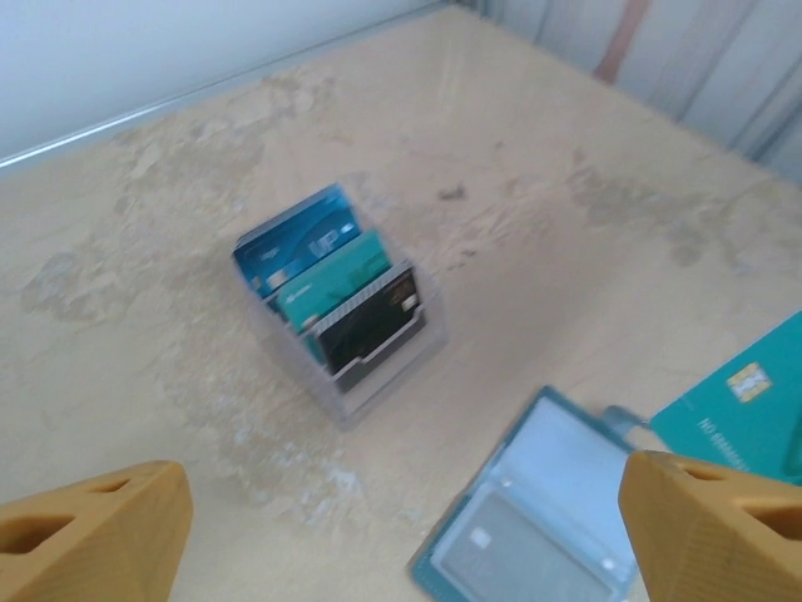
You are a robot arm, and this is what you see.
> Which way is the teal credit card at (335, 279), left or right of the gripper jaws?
Left
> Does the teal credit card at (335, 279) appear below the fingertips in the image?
No
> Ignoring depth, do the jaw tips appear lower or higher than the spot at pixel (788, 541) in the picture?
Higher
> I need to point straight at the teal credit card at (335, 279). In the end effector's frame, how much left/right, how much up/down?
Left 4.3 cm; down 6.1 cm
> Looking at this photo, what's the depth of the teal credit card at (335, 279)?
Approx. 33.0 cm
